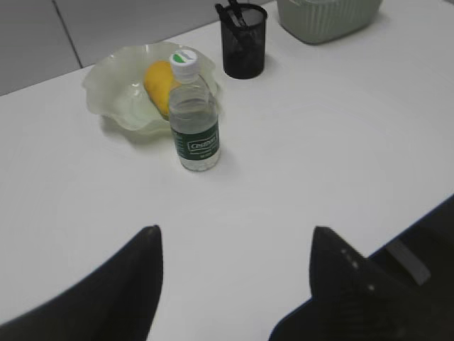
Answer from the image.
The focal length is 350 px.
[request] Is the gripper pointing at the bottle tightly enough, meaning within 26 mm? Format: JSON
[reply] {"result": false}
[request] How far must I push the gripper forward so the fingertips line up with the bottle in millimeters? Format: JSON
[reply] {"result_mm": 314}
